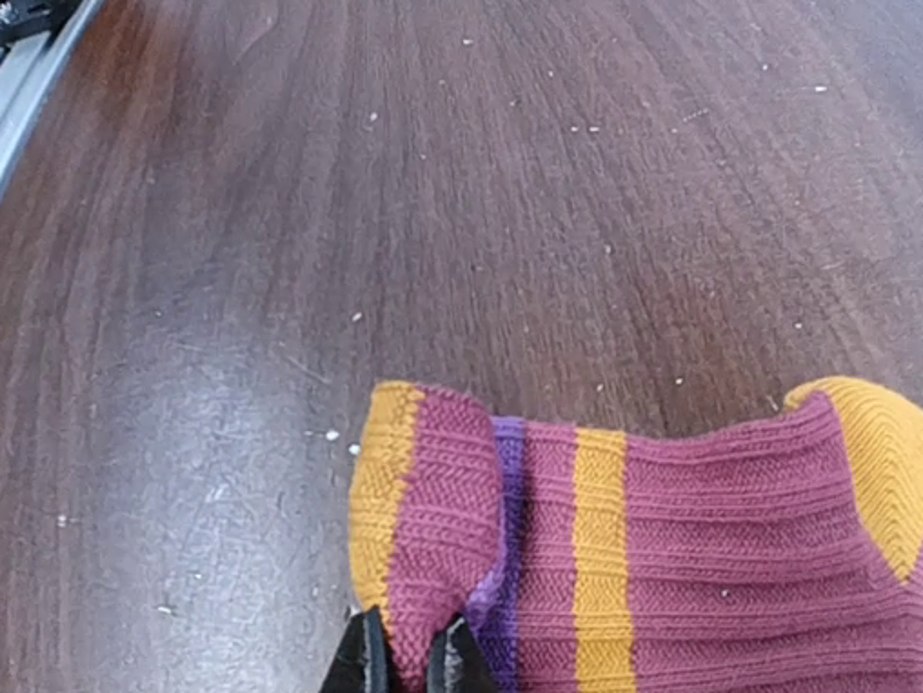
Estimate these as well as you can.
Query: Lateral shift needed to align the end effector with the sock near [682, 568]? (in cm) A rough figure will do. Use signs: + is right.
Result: +5
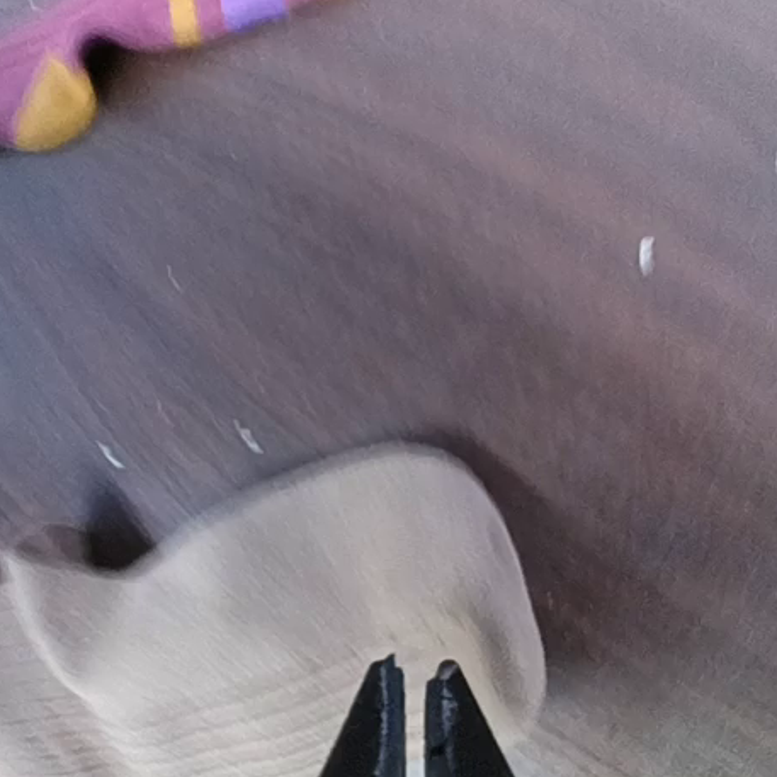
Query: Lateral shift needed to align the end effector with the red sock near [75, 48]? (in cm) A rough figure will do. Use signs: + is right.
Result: -14
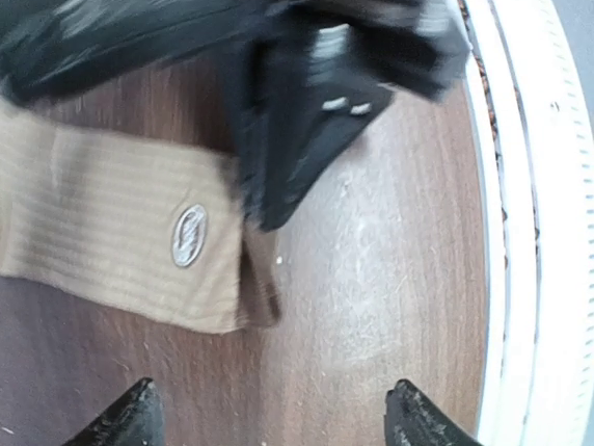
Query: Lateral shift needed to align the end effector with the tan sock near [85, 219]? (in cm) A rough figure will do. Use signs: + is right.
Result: -9
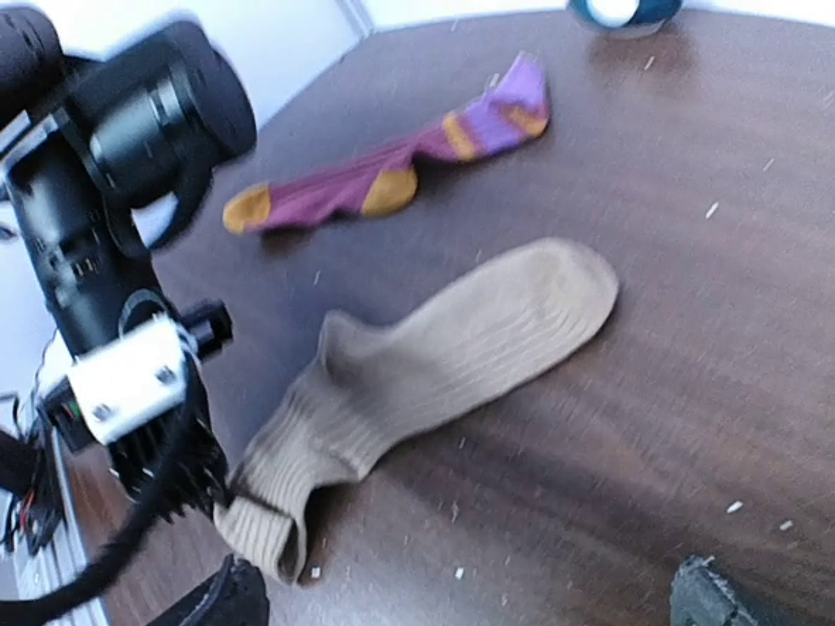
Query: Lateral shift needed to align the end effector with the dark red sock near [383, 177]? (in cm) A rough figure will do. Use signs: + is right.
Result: -6
